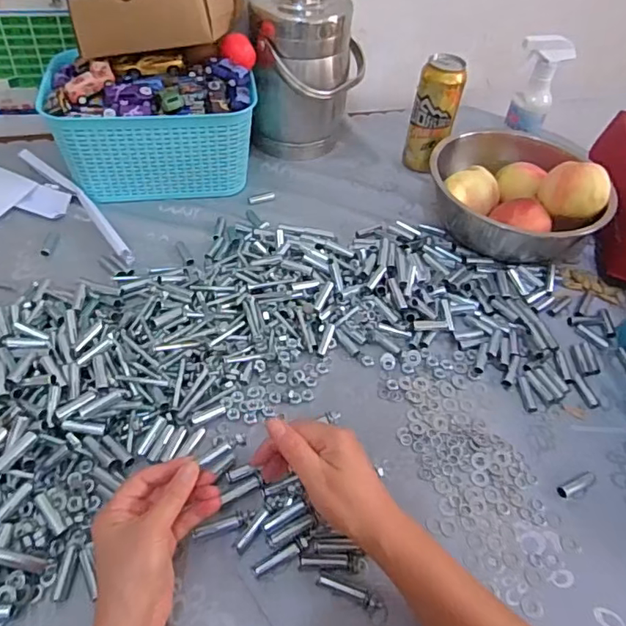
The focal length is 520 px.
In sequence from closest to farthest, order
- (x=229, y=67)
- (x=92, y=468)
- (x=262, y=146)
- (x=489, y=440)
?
(x=92, y=468), (x=489, y=440), (x=229, y=67), (x=262, y=146)

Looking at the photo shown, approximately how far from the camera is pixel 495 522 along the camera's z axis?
0.487m

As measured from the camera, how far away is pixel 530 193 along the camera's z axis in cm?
72.4

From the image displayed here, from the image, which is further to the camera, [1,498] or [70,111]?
[70,111]

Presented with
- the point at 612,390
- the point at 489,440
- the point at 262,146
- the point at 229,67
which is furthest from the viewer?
the point at 262,146

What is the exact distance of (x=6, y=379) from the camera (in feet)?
1.611

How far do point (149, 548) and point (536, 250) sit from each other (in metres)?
0.578

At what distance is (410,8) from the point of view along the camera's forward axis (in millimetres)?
881

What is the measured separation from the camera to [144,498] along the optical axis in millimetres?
417

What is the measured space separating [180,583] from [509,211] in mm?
574

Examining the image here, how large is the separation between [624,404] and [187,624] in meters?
0.489

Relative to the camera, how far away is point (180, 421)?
516 mm

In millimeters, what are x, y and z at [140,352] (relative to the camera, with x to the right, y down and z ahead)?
(-179, 41, 536)

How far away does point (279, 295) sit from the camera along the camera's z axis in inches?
23.61

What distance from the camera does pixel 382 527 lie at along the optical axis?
15.28 inches

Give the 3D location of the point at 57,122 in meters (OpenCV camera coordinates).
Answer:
(-0.319, -0.238, 0.633)

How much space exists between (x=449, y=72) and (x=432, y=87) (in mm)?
29

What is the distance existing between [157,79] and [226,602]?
0.627 metres

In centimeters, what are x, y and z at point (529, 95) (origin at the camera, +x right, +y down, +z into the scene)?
(34.6, -34.9, 83.5)

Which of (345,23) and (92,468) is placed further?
(345,23)

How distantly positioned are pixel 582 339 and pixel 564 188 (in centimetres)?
19.3

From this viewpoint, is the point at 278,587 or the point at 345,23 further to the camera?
the point at 345,23

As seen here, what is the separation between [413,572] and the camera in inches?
14.95
